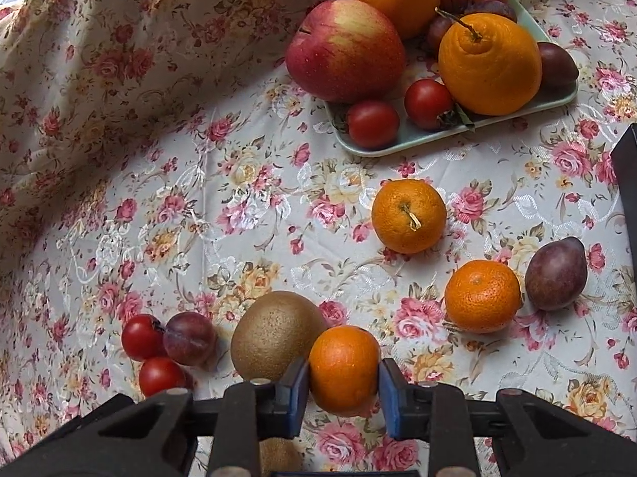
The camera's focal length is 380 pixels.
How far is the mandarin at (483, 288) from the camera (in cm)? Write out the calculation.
Real size ≈ 3.8 cm
Edges: (483, 259), (483, 333)
Size in the image = 333 − 259 = 74 px
Depth = focal length × real size / size in the image = 380 × 3.8 / 74 = 19.5 cm
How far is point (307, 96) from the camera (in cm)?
27.4
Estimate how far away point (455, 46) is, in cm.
18.8
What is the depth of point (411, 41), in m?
0.263
